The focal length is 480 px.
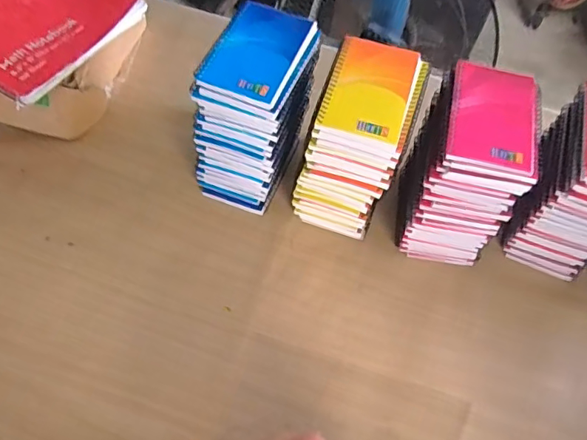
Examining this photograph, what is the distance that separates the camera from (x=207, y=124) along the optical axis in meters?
0.535

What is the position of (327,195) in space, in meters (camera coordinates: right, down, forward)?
(0.038, -0.025, 0.558)

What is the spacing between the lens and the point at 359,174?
20.11 inches

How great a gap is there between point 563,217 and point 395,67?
0.238 m

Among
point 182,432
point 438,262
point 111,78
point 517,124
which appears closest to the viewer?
point 182,432

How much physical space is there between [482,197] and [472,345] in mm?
169

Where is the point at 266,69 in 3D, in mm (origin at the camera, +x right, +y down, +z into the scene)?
(-28, -145, 502)

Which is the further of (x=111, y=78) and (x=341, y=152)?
(x=111, y=78)

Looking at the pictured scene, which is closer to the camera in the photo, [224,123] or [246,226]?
[224,123]

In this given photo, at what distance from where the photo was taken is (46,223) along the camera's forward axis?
0.577 metres

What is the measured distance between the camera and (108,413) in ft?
1.498

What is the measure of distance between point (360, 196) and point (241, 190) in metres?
0.148

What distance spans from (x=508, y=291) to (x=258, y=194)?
0.325 metres

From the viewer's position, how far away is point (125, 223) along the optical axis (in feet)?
1.926

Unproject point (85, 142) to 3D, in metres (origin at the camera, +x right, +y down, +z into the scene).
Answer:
(-0.278, -0.100, 0.648)

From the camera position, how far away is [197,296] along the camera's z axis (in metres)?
0.538

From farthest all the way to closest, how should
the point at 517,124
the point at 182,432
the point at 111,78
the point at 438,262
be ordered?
1. the point at 111,78
2. the point at 438,262
3. the point at 517,124
4. the point at 182,432

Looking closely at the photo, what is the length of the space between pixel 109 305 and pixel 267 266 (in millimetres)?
186

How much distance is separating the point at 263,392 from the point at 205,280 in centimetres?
14.9

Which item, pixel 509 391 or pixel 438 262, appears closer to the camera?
pixel 509 391

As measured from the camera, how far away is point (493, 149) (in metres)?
0.475

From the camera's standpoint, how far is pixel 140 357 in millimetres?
494

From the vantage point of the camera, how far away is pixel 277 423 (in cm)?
45.8
